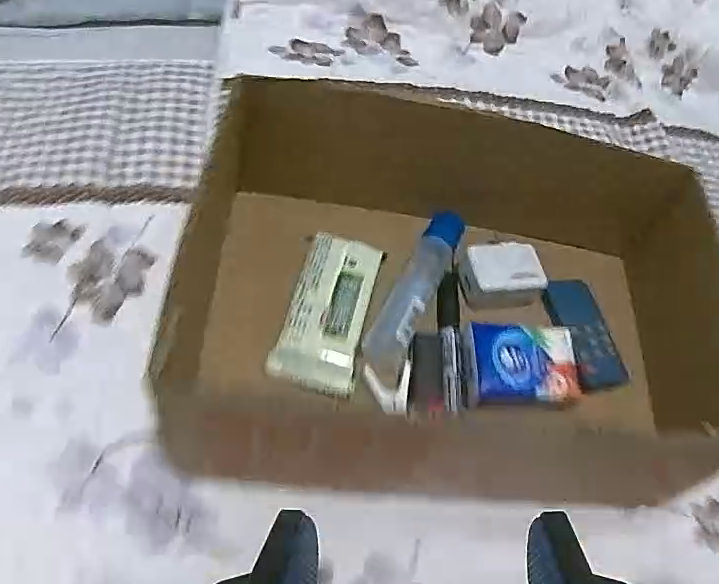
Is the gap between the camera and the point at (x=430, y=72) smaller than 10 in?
no
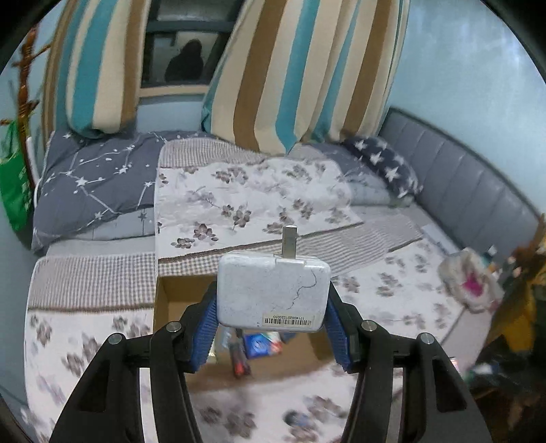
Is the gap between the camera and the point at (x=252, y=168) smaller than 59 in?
yes
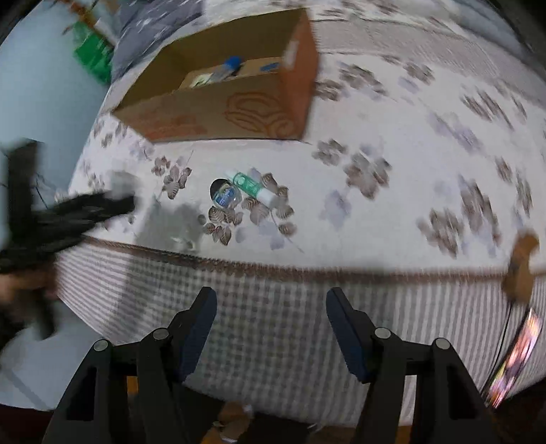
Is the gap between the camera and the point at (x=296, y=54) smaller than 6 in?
no
